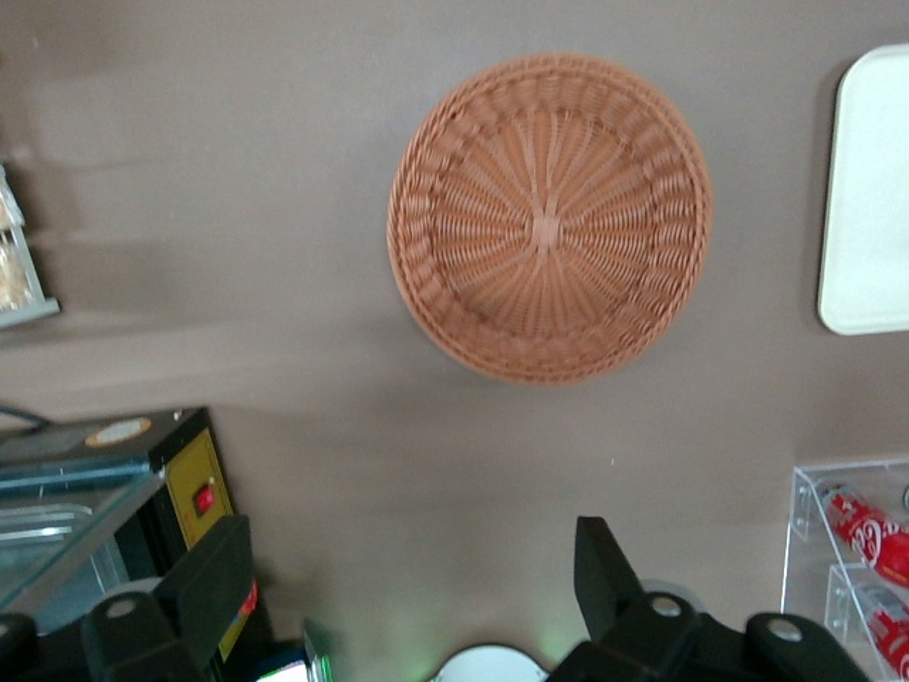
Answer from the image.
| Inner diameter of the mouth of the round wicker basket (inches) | 10.9 |
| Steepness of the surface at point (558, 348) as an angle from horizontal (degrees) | 47 |
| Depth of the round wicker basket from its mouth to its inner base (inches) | 1.8 |
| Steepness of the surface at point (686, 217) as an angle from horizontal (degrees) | 52 |
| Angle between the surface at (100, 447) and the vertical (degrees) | 1 |
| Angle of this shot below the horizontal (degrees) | 74 |
